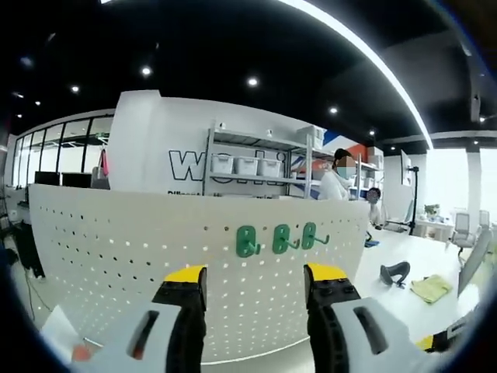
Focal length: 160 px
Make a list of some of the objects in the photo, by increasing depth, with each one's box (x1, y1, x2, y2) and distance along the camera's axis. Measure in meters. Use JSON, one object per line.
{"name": "green hook", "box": [246, 241, 261, 255], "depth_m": 0.208}
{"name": "white storage bin", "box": [211, 154, 234, 174], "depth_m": 2.053}
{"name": "white storage bin", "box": [235, 156, 259, 176], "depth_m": 2.137}
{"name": "metal shelving unit", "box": [202, 128, 381, 198], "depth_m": 2.151}
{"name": "white storage bin", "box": [258, 159, 282, 178], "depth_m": 2.203}
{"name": "white storage bin", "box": [296, 125, 326, 150], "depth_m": 2.590}
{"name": "white storage bin", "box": [363, 178, 374, 189], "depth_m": 3.119}

